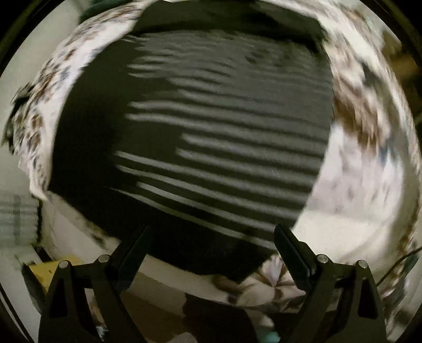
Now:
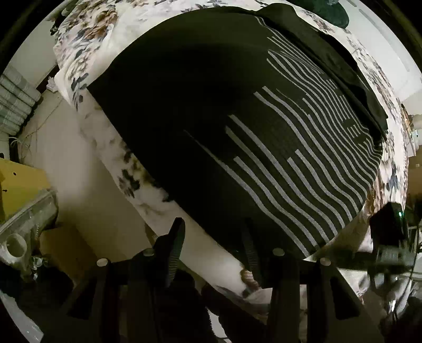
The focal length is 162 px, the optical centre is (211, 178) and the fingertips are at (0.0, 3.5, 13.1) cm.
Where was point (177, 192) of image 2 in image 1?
[121, 233]
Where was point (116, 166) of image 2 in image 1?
[88, 233]
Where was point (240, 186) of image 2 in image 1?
[151, 206]
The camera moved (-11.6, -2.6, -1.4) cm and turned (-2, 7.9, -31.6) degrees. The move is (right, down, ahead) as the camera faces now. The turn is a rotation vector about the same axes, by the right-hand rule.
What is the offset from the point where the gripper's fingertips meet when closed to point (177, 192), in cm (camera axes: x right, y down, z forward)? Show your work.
Same point in image 1: (121, 233)
Lens distortion: too large to triangulate
Estimated depth ≈ 16.7 cm
Right of the camera = (x - centre x) · depth / focal length = (177 - 211) · 16.7 / 162 = -3.5 cm
Down from the camera = (y - centre y) · depth / focal length = (192 - 178) · 16.7 / 162 = 1.4 cm
Offset = (right, down, depth) - fingertips = (-3.5, 1.4, 16.7) - (0.0, 3.5, 13.1) = (-3.5, -2.1, 3.6) cm
Between the fingers? no
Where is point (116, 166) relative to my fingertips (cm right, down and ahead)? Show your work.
Same point in image 1: (88, 233)
Lens distortion: too large to triangulate
Estimated depth ≈ 17.5 cm
Right of the camera ≈ -11.8 cm
Down from the camera ≈ -1.5 cm
Offset = (right, down, depth) - fingertips = (-11.8, -1.5, 17.5) - (0.0, 3.5, 13.1) = (-11.8, -5.0, 4.4) cm
Between the fingers? no
